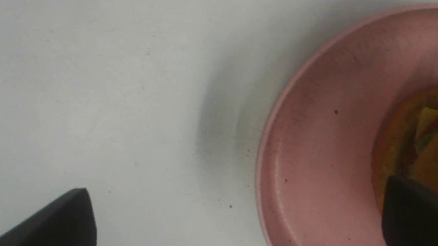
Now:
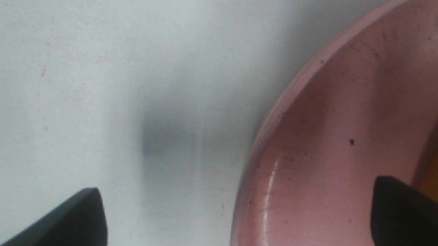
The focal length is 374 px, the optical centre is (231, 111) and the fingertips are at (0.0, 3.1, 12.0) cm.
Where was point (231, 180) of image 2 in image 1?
[255, 133]
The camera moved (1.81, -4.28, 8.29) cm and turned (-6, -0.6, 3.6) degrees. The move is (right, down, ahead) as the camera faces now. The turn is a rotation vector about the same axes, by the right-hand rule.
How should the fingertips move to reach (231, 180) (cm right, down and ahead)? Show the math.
Same point in image 1: (255, 133)
Lens distortion: small
With the camera's turn undone = (255, 133) rotated by (6, 0.6, -3.6) degrees = (259, 92)
Parallax in y = 92 − 180 = -88 px
Pixels from centre = 92 − 111 = -19 px
Depth = (focal length × move down − pixels from centre × move ahead) ÷ parallax = (374 × (-4.28) − (-19) × 8.29) ÷ (-88) = (-1600.72 − (-157.51)) ÷ (-88) = -1443.21 ÷ (-88) = 16.4 cm
Right of the camera = (x − centre x) × depth ÷ focal length = (231 − 231) × 16.4 ÷ 374 = 0.0 cm
Down from the camera = (y − centre y) × depth ÷ focal length = (180 − 111) × 16.4 ÷ 374 = 3.0 cm
From the fingertips = (right, down, depth) − fingertips = (0.0, 3.0, 16.4) − (0.0, 3.1, 12.0) = (0.0, -0.1, 4.4) cm
Between the fingers? no
